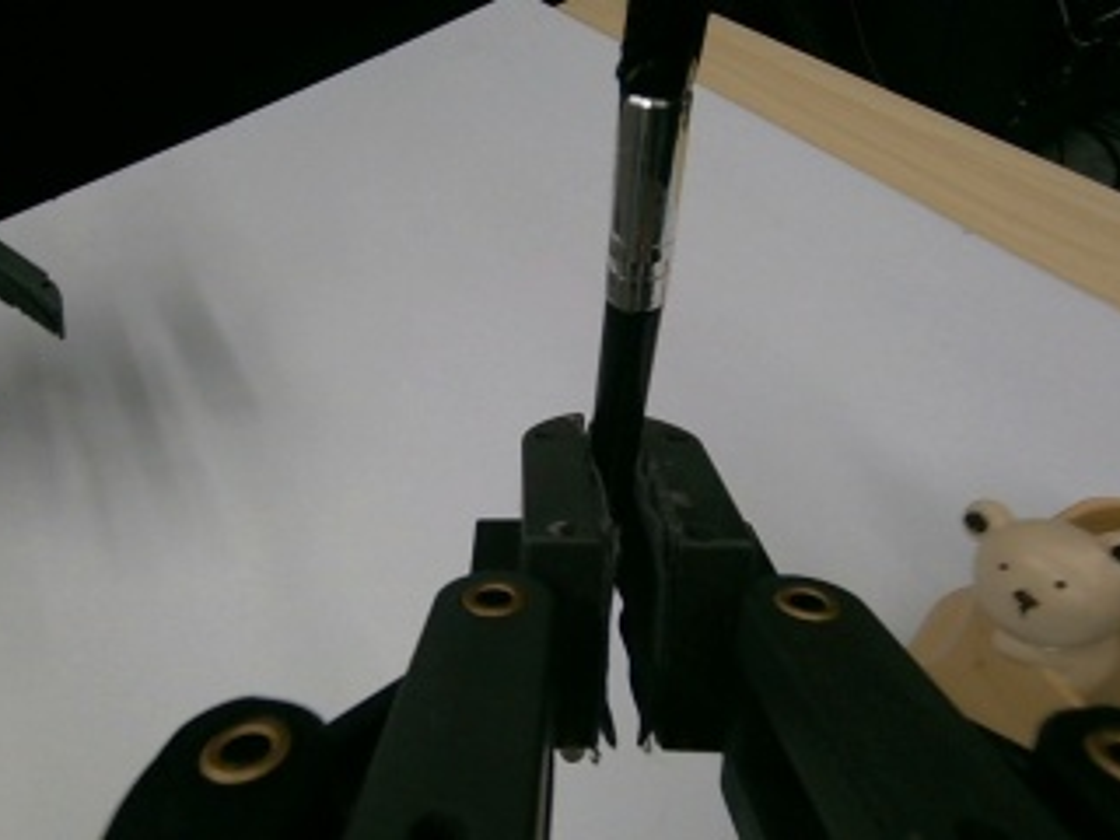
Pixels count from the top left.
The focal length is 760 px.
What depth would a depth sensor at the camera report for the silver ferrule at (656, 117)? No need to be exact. 3 inches.
